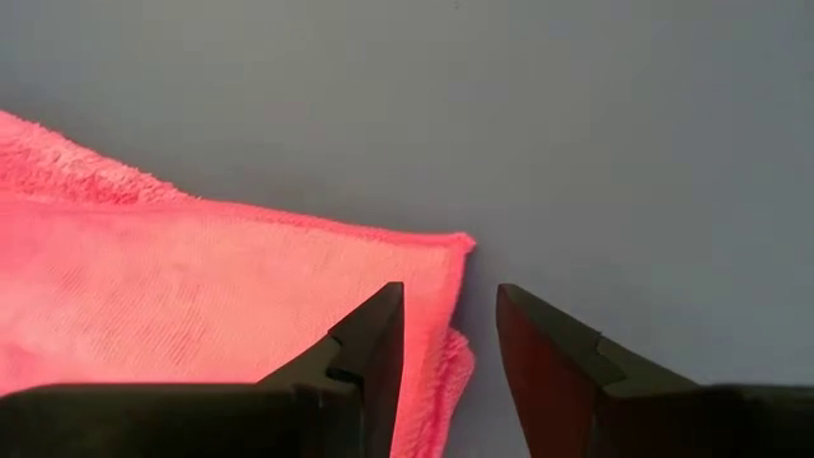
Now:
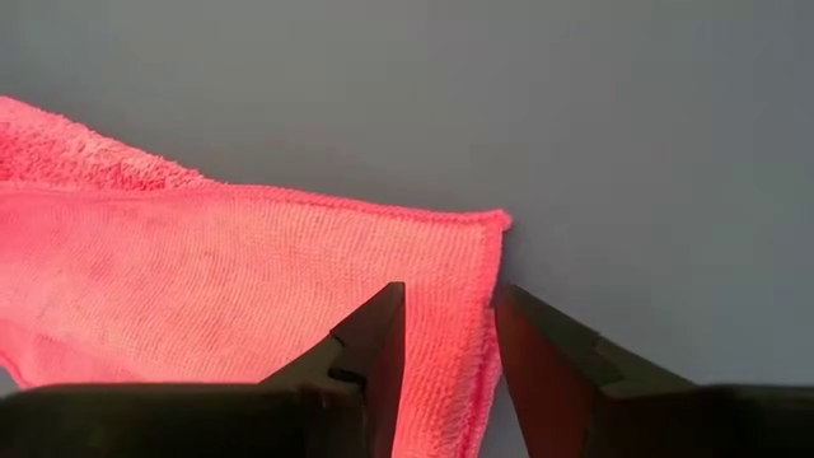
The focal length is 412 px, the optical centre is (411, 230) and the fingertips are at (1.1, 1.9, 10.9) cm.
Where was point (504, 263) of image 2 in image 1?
[465, 286]
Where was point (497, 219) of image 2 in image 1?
[461, 241]
